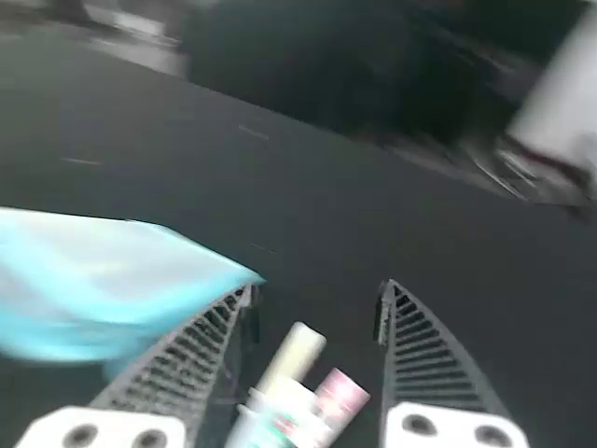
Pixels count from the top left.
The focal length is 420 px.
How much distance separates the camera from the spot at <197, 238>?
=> 38.4 cm.
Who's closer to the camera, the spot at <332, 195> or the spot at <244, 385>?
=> The spot at <244, 385>.
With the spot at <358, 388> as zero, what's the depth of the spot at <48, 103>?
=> 19.7 cm.
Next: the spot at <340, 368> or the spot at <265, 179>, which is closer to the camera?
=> The spot at <340, 368>.
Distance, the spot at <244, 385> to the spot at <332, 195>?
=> 20.1 cm.
